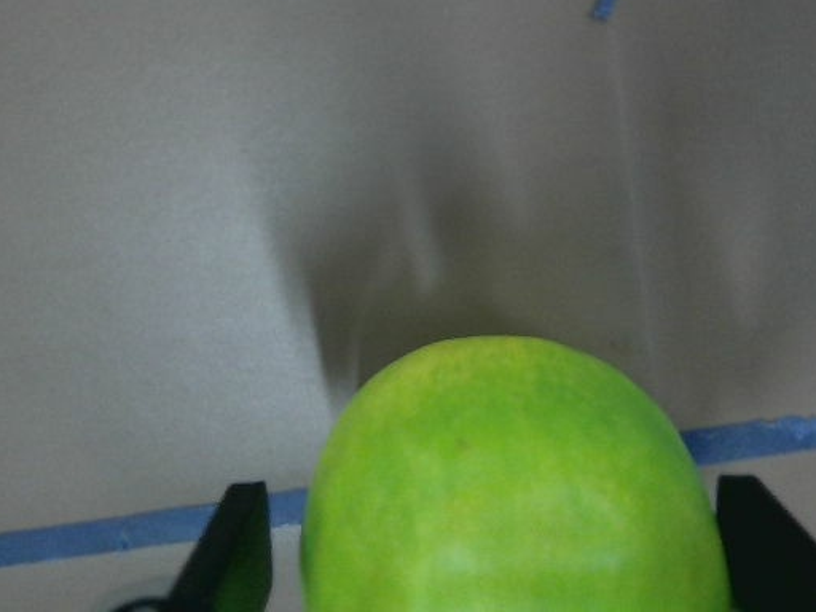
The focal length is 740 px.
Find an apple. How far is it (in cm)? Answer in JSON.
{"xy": [501, 475], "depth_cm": 13.0}
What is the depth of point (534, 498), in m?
0.13
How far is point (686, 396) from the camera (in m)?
0.17
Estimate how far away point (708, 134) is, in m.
0.15
